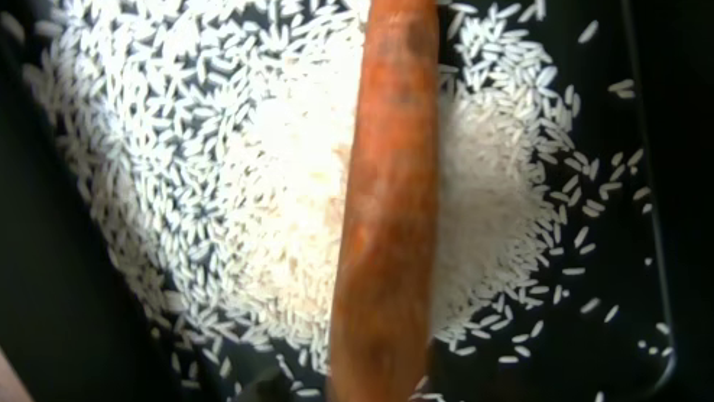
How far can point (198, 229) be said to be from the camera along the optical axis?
14.4 cm

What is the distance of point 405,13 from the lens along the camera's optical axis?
11.9 centimetres

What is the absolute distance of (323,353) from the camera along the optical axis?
155mm

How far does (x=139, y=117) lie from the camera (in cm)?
13.7

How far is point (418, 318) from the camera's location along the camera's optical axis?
0.416 ft

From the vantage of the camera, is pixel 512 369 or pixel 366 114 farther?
pixel 512 369

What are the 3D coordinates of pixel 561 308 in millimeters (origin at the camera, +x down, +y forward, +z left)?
(37, 154, -69)

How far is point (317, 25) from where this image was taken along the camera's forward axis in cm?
13.2

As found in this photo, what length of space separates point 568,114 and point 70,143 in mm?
146

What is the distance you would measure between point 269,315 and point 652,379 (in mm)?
139

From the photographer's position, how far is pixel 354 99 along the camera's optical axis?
13.5 cm

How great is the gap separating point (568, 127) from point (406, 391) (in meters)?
0.09

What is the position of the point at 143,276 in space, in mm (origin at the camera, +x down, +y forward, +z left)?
(24, 148, 66)

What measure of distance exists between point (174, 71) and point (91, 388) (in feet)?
0.29

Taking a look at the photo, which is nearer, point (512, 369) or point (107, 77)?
point (107, 77)

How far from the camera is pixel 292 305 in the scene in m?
0.15

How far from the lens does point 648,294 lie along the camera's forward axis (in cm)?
15.4

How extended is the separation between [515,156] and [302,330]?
8.7 centimetres

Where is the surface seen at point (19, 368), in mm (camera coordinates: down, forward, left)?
(39, 109, 78)

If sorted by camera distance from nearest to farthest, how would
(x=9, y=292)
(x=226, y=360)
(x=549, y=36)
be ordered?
(x=9, y=292) → (x=549, y=36) → (x=226, y=360)

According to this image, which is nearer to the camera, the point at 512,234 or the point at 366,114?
the point at 366,114

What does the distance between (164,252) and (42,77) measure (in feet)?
0.19

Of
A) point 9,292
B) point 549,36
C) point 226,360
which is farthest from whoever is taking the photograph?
point 226,360
